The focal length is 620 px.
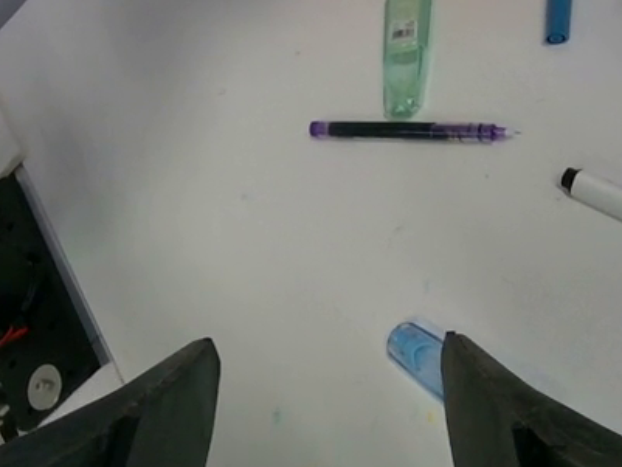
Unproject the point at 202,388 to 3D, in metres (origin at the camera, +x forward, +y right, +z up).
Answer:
(0.129, -0.023, -0.033)

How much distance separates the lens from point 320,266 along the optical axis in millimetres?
339

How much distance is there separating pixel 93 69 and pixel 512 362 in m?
0.39

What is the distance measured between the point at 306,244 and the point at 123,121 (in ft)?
0.63

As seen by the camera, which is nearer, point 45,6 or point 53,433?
point 53,433

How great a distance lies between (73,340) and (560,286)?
0.996 ft

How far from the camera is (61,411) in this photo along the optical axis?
39.5 centimetres

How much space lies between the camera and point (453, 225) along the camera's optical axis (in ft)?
1.01

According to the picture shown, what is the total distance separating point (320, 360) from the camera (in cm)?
32.1

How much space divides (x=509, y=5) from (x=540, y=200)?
117 millimetres

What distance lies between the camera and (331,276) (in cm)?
33.4

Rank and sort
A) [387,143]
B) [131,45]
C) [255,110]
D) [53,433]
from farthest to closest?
[131,45], [255,110], [387,143], [53,433]

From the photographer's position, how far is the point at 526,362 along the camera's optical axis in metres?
0.27

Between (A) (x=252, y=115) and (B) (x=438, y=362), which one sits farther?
(A) (x=252, y=115)

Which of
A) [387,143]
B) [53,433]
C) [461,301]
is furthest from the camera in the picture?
[387,143]

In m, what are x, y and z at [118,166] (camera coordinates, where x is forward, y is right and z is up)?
(0.445, -0.135, 0.047)

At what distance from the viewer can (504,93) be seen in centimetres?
32.0

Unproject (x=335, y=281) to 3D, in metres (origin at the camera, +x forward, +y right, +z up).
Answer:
(0.332, 0.014, -0.026)

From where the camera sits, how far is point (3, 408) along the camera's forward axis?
1.378ft

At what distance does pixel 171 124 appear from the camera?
0.43 metres

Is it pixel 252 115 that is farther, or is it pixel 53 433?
pixel 252 115

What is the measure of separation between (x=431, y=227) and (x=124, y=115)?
25.7cm

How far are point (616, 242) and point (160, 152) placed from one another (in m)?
0.29
